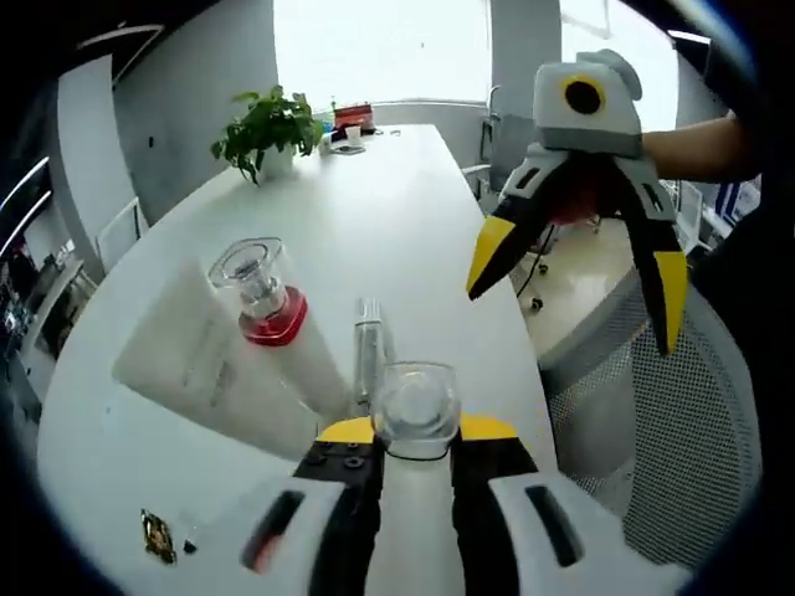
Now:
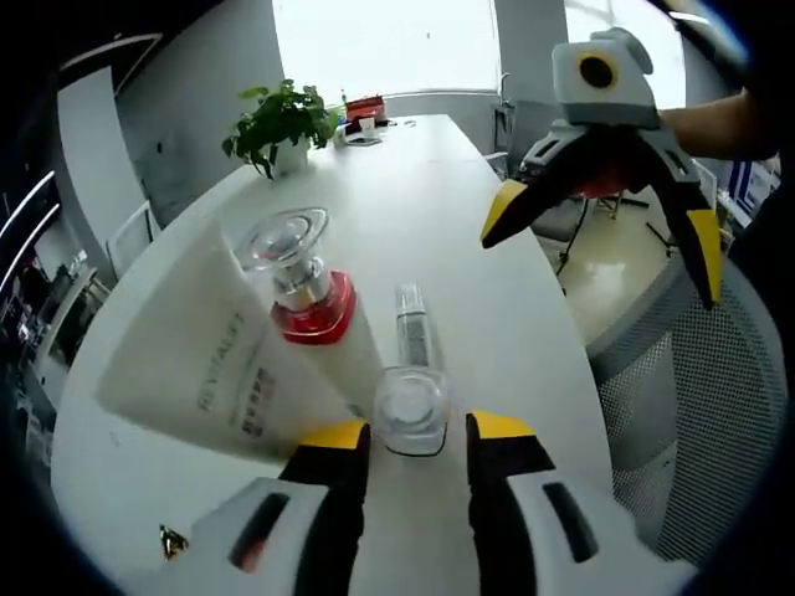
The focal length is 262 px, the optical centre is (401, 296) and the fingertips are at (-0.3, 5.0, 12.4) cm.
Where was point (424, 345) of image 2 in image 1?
[376, 352]
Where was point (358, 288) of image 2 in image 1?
[308, 301]
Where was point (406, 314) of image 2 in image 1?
[366, 322]
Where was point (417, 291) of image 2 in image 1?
[376, 302]
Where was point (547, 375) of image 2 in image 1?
[495, 386]
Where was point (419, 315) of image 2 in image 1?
[375, 324]
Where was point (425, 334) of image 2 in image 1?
[377, 342]
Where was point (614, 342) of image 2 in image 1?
[564, 357]
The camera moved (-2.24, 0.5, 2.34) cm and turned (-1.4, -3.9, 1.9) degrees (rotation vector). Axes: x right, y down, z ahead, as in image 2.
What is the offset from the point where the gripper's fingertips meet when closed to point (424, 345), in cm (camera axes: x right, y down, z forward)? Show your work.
Same point in image 1: (376, 352)
Lens distortion: small
Without the rotation = (376, 352) rotated by (1.4, 3.9, -1.9) degrees = (396, 346)
Disparity in x = 396 - 424 = -28 px
Pixels from centre = 396 - 401 = -5 px
Depth = (focal length * move right - pixels from centre * move ahead) / disparity = (262 * (-2.24) - (-5) * 2.34) / (-28) = (-586.88 - (-11.7)) / (-28) = -575.18 / (-28) = 20.5 cm
Right of the camera = (x - centre x) * depth / focal length = (424 - 401) * 20.5 / 262 = 1.8 cm
Down from the camera = (y - centre y) * depth / focal length = (345 - 296) * 20.5 / 262 = 3.8 cm
From the fingertips = (right, down, depth) - fingertips = (1.8, 3.8, 20.5) - (-0.3, 5.0, 12.4) = (2.1, -1.2, 8.1) cm
Would closing now pinch that exact spot? no
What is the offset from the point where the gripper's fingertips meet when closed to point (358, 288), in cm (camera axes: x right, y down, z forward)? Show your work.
Same point in image 1: (308, 301)
Lens distortion: too large to triangulate
Estimated depth ≈ 31.1 cm
Right of the camera = (x - centre x) * depth / focal length = (358 - 401) * 31.1 / 262 = -5.1 cm
Down from the camera = (y - centre y) * depth / focal length = (288 - 296) * 31.1 / 262 = -0.9 cm
From the fingertips = (right, down, depth) - fingertips = (-5.1, -0.9, 31.1) - (-0.3, 5.0, 12.4) = (-4.8, -5.9, 18.7) cm
Would closing now pinch that exact spot? no
